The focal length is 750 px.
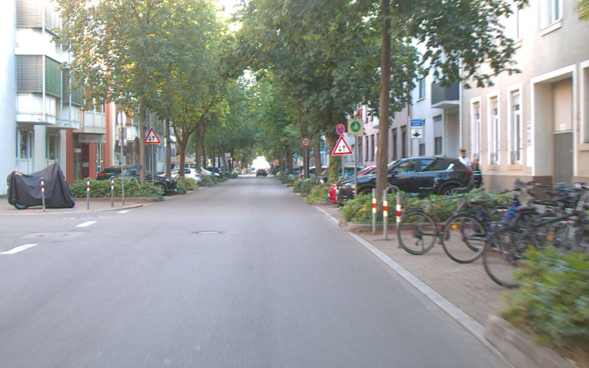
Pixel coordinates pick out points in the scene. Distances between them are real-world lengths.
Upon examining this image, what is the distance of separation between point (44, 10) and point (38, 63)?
2306 millimetres

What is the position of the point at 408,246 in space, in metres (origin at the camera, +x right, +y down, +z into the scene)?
(1.90, 0.99, 12.49)

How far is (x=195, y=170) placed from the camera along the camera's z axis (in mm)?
62546

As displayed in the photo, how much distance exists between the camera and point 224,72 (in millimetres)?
29962

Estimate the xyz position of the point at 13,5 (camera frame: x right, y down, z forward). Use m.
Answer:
(-12.66, -7.64, 33.80)

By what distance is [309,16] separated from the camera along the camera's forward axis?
53.7ft

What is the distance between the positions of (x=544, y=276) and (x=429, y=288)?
319 cm

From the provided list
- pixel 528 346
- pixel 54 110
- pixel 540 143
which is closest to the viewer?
pixel 528 346

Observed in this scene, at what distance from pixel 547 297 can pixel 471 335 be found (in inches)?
57.9

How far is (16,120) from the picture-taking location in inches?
1349

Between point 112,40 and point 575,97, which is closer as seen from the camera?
point 575,97

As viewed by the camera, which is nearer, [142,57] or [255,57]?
[255,57]

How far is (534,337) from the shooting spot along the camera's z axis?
566 cm

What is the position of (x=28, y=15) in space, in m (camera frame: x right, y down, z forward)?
(-12.11, -7.30, 34.16)

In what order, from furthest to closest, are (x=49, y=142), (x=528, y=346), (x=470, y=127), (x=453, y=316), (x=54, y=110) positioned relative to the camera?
1. (x=49, y=142)
2. (x=54, y=110)
3. (x=470, y=127)
4. (x=453, y=316)
5. (x=528, y=346)

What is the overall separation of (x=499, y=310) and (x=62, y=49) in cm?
3393

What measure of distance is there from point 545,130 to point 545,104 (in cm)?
81

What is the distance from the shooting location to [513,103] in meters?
26.1

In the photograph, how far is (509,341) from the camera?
6.04m

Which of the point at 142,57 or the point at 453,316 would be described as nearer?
the point at 453,316

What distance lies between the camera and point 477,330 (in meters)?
6.99

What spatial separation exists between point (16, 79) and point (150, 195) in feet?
26.1

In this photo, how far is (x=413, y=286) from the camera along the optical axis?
9.51 meters
